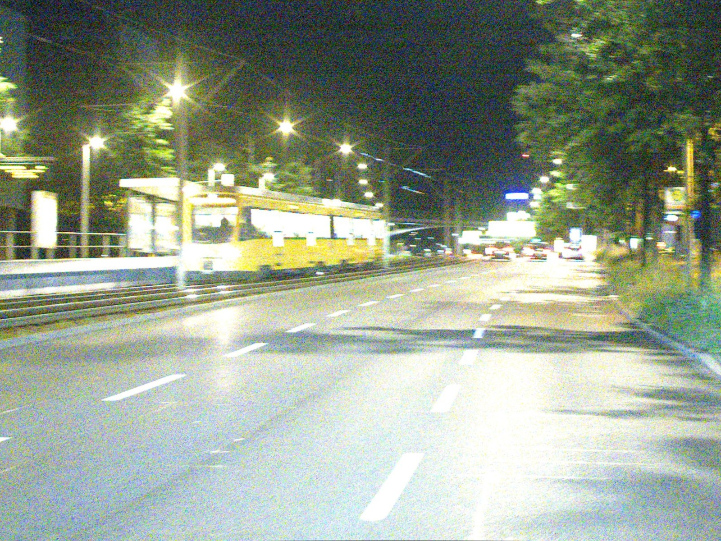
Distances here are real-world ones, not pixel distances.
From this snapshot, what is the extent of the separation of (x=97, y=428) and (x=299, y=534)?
16.0ft

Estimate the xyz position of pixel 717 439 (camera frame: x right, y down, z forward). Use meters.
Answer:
(3.02, 1.42, 13.04)

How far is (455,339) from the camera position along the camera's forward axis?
2625cm

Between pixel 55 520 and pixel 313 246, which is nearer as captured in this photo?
pixel 55 520

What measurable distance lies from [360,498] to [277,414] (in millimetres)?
4737

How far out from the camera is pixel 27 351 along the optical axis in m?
20.8

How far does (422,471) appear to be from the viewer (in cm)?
1080

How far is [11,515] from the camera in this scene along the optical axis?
887 cm

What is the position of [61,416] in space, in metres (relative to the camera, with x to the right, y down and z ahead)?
(-2.64, 1.28, 13.64)

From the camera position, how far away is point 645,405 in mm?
15790

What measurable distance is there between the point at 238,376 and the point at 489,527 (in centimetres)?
962

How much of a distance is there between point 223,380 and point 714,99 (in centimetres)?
1662

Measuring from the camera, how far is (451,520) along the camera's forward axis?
8878 millimetres

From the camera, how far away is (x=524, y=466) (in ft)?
37.0

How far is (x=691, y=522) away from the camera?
8937 mm

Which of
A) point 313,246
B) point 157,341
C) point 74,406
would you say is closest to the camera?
point 74,406

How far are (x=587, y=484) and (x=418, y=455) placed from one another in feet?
6.14

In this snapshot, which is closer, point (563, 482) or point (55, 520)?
point (55, 520)

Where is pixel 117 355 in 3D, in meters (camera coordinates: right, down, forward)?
(-3.19, 1.11, 20.36)

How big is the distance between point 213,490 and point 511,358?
489 inches

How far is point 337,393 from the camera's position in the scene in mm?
16350

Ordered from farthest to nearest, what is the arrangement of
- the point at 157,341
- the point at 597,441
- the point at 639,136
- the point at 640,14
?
the point at 639,136, the point at 640,14, the point at 157,341, the point at 597,441

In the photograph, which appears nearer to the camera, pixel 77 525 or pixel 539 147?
pixel 77 525
